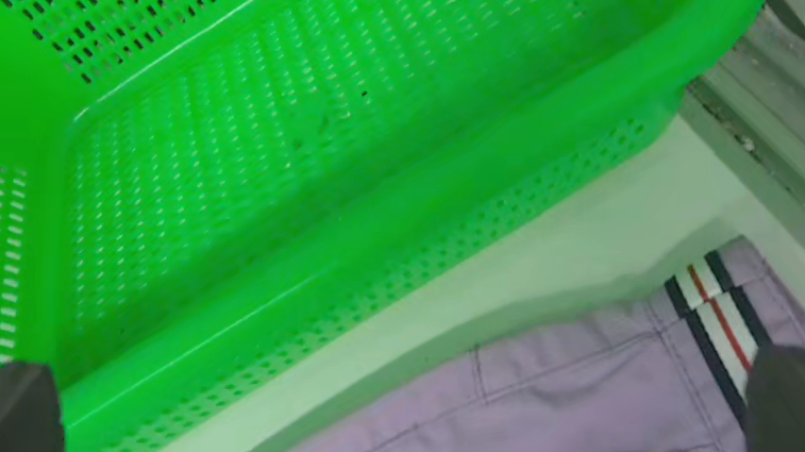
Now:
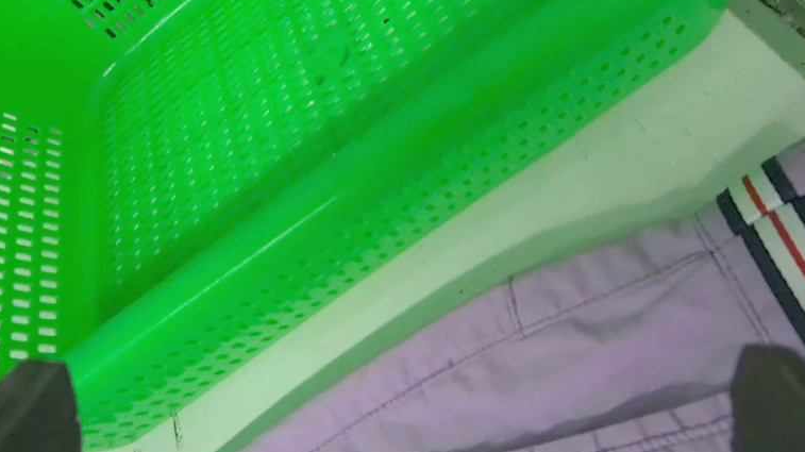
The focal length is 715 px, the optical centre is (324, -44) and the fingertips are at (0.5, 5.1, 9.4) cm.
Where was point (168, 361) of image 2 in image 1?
[147, 409]
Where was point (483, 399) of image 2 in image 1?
out of view
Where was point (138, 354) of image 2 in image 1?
[129, 402]
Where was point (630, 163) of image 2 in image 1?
[588, 247]
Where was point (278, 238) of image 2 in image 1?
[281, 296]
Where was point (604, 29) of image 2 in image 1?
[582, 125]
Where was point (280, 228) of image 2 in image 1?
[282, 286]
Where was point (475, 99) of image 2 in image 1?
[469, 178]
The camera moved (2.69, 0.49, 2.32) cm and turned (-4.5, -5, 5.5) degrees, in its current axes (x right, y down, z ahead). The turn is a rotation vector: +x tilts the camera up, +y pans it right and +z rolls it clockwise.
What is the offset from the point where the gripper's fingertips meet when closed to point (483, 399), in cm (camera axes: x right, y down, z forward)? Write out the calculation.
Same point in image 1: out of view, so can't triangulate
Depth ~ 22.1 cm
Right of the camera ~ 4.9 cm
Down from the camera ~ 12.8 cm
From the fingertips = (right, down, depth) - fingertips = (4.9, 12.8, 22.1) - (0.5, 5.1, 9.4) = (4.4, 7.7, 12.7) cm
Between the fingers? no
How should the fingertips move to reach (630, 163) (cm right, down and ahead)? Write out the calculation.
Same point in image 1: (588, 247)
Lens distortion: small
Without the rotation = (588, 247) rotated by (4.5, 5, -5.5) degrees = (678, 164)
Shift in x = 678 - 630 = 48 px
Pixels from centre = 678 - 324 = 354 px
Depth = (focal length * move right - pixels from centre * move ahead) / shift = (715 * 2.69 - 354 * 2.32) / 48 = (1923.35 - 821.28) / 48 = 1102.07 / 48 = 23.0 cm
Right of the camera ~ 9.8 cm
Down from the camera ~ 6.2 cm
From the fingertips = (right, down, depth) - fingertips = (9.8, 6.2, 23.0) - (0.5, 5.1, 9.4) = (9.3, 1.1, 13.6) cm
Between the fingers? no
